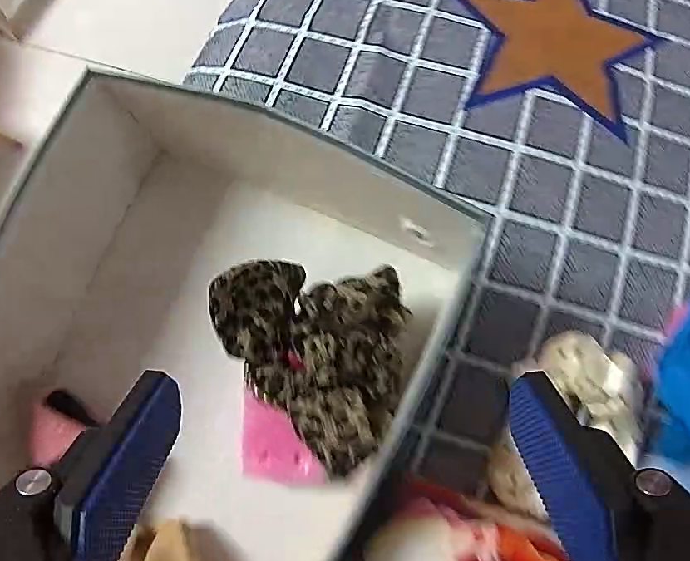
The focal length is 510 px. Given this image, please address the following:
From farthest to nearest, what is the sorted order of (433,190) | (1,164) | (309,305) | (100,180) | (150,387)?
(1,164), (100,180), (309,305), (433,190), (150,387)

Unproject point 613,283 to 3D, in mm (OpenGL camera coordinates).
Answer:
(153, -4, -267)

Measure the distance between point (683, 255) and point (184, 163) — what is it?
12.45 inches

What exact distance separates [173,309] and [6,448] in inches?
5.72

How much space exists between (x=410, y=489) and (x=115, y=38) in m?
1.227

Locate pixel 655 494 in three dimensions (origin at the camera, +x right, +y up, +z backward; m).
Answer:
(0.052, -0.037, -0.070)

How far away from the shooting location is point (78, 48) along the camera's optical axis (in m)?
1.071

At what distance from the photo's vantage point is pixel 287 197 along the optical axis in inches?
11.57

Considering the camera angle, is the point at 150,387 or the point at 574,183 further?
the point at 574,183

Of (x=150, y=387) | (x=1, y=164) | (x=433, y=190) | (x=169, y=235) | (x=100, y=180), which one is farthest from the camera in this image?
(x=1, y=164)

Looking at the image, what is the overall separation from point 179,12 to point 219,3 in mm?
102

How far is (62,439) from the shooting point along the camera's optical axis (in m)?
0.236

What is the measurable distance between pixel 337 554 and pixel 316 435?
0.054 metres

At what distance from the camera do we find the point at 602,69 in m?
0.292

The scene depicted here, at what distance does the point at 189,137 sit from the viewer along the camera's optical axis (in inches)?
10.51

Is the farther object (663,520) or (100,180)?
(100,180)

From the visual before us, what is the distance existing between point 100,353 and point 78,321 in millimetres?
25

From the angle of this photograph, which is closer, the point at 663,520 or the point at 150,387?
the point at 663,520

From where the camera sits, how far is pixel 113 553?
0.077 m

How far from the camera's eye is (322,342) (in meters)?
0.227

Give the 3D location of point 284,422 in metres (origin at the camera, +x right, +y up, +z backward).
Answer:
(-0.031, -0.073, -0.257)

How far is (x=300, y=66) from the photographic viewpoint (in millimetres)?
316

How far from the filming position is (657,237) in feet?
0.876
